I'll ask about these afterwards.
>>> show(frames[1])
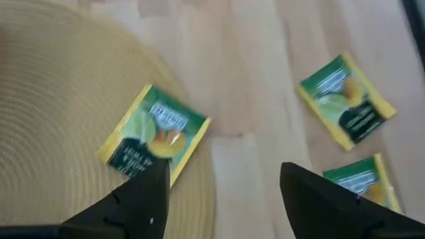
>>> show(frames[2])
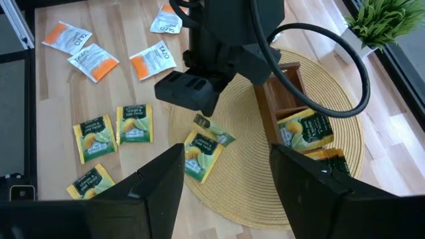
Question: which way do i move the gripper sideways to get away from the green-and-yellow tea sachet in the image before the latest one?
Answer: Left.

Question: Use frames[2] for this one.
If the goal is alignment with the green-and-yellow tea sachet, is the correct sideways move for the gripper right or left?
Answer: Left.

